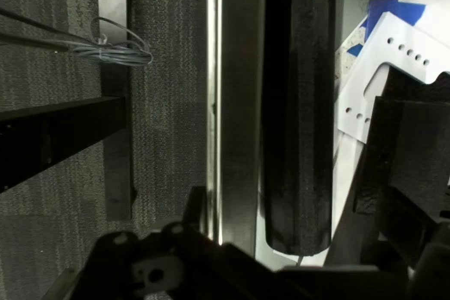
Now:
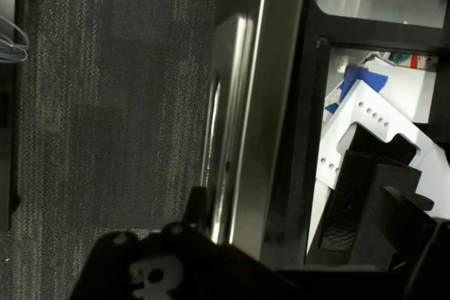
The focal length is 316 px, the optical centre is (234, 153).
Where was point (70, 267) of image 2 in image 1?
hidden
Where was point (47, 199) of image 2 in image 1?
[158, 191]
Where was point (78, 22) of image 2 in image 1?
[176, 26]
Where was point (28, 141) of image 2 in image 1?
[140, 140]
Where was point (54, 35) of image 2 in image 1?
[157, 41]
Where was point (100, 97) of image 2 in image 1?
[198, 94]
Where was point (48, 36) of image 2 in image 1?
[152, 43]
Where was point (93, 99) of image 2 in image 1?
[193, 97]
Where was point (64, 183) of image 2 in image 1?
[172, 176]
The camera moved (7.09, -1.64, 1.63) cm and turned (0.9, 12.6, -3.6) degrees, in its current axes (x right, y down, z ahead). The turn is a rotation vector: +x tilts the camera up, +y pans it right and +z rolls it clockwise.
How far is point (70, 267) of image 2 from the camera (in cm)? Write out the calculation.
Same point in image 1: hidden, so can't triangulate
Depth ≈ 90.8 cm
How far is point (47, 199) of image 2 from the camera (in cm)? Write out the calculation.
Same point in image 1: (158, 191)
Lens distortion: small
With the camera's turn undone = (158, 191) rotated by (-0.9, -12.6, 3.6) degrees = (76, 192)
Shift in x = 76 − 47 = 29 px
Pixels from centre = 76 − 234 = -158 px
Depth = (focal length × move right − pixels from centre × move ahead) ÷ shift = (316 × 7.09 − (-158) × 1.63) ÷ 29 = (2240.44 − (-257.54)) ÷ 29 = 2497.98 ÷ 29 = 86.1 cm
